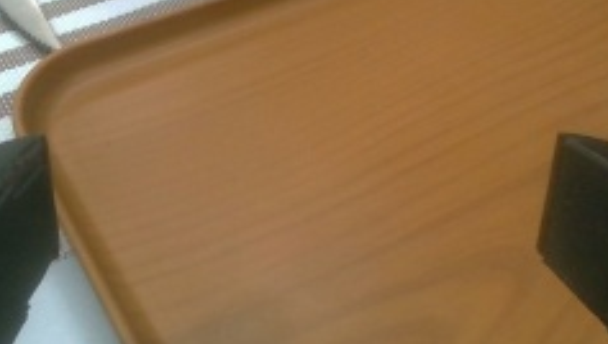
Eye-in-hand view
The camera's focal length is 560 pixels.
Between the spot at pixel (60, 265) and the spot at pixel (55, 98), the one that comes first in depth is the spot at pixel (60, 265).
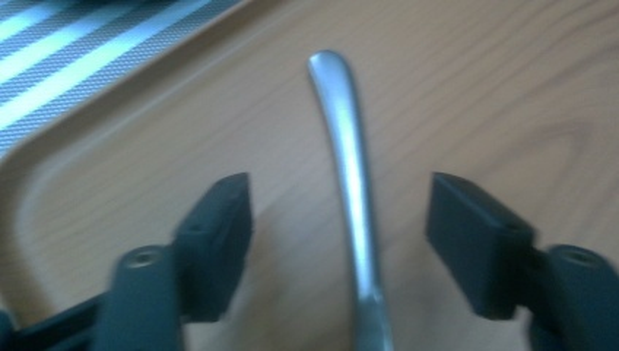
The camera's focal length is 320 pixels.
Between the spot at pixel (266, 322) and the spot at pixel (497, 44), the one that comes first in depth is the spot at pixel (266, 322).
